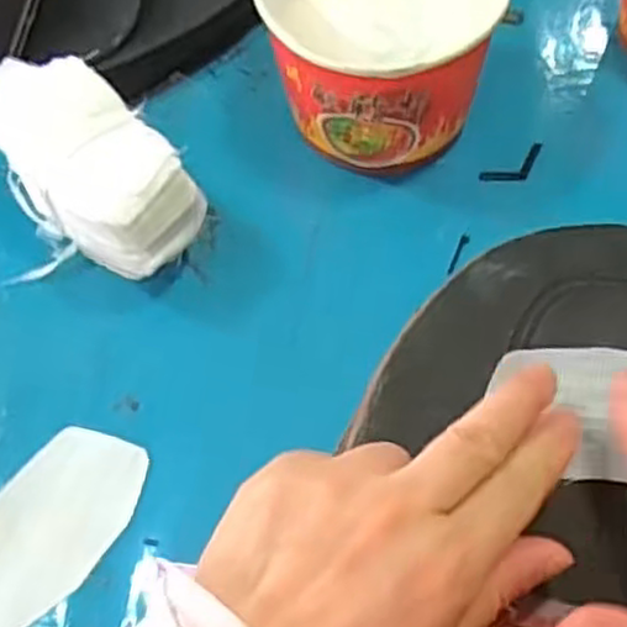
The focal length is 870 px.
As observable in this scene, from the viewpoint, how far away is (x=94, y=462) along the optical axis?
1.281 ft

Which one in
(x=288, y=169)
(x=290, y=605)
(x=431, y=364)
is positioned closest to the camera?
(x=290, y=605)

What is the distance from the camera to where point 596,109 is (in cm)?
48.2

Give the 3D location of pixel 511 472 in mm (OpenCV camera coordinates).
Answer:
(64, 51, 274)

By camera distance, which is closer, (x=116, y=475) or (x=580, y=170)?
(x=116, y=475)

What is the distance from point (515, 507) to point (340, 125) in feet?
0.772

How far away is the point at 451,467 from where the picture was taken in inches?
10.51

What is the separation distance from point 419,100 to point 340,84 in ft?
0.127

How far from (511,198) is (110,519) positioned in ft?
0.838

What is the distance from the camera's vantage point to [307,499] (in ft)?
0.850

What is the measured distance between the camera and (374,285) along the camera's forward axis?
43.4 centimetres

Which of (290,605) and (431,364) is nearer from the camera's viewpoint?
(290,605)

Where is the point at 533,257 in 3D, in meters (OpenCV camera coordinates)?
(0.092, -0.024, 0.361)

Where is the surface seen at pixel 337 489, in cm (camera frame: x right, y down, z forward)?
(0.7, 5.3, 25.9)

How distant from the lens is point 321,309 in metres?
0.429

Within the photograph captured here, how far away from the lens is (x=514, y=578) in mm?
270

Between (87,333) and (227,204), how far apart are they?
100mm

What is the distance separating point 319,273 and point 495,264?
0.355ft

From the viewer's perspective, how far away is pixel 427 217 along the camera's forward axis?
454 millimetres

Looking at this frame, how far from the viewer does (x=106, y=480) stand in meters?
0.385

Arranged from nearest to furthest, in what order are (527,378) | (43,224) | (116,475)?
1. (527,378)
2. (116,475)
3. (43,224)

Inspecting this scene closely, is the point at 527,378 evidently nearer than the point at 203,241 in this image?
Yes

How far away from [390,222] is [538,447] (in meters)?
0.200
